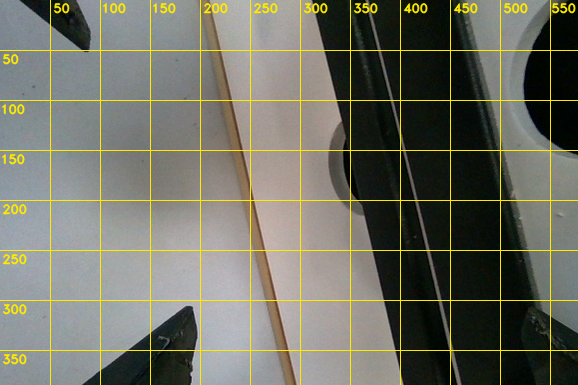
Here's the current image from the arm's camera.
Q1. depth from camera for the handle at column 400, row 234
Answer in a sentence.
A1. The range from the camera to the handle at column 400, row 234 is 3.7in.

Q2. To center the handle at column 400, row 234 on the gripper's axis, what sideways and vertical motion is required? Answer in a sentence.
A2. Aligning the claw with the handle at column 400, row 234 in the end effector's frame takes 0.4in right and 0.9in up.

